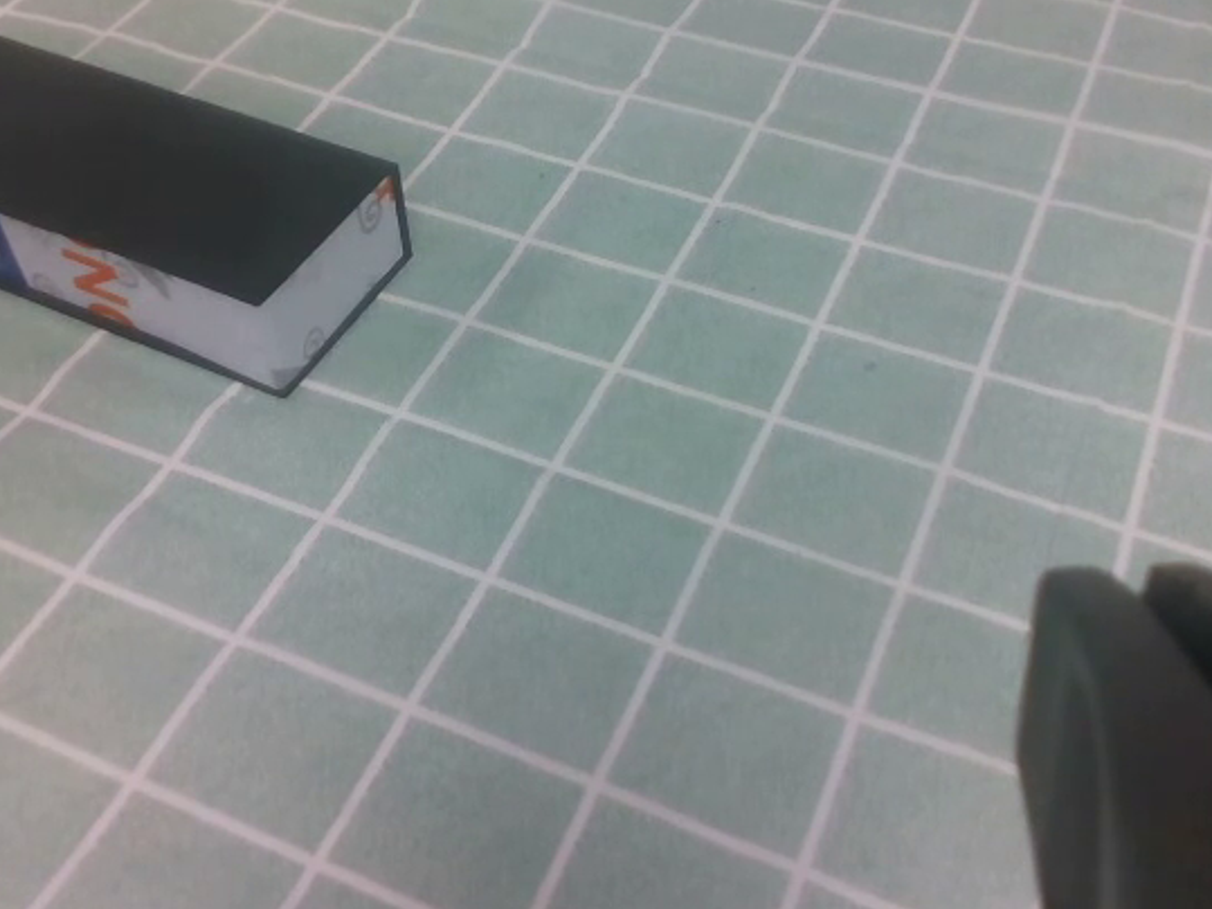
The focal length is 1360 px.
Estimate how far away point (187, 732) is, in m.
0.333
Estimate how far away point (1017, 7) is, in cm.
54.4
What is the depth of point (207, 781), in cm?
32.4
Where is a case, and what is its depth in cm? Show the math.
Pixel: (133, 172)
Edge pixels: (102, 328), (178, 95)
Apparent size = sqrt((178 - 102)**2 + (328 - 95)**2) = 245 px
Physical size ~ 7.7 cm
Depth = focal length * physical size / apparent size = 1360 * 7.7 / 245 = 42.7 cm
